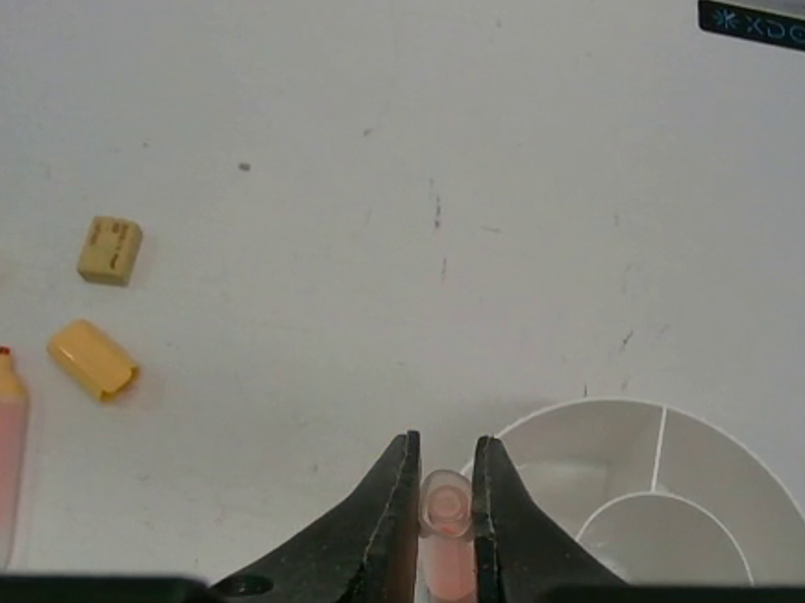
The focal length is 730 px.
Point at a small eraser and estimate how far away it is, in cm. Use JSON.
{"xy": [115, 239], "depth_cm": 36.4}
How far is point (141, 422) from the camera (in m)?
0.34
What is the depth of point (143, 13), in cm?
43.9
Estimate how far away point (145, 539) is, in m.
0.32
